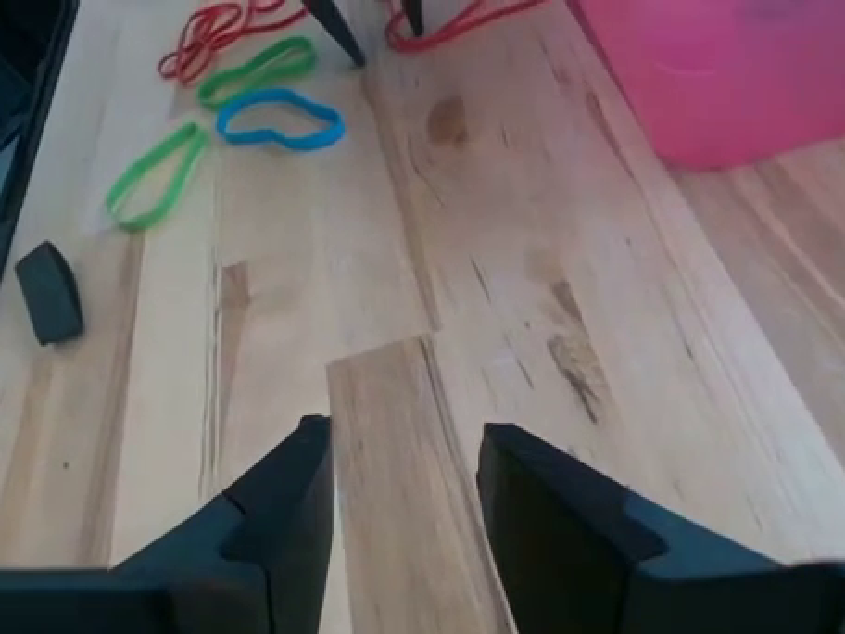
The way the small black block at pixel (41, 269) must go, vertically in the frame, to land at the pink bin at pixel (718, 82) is up.
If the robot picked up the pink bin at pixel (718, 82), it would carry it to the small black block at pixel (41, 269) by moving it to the left in the frame.
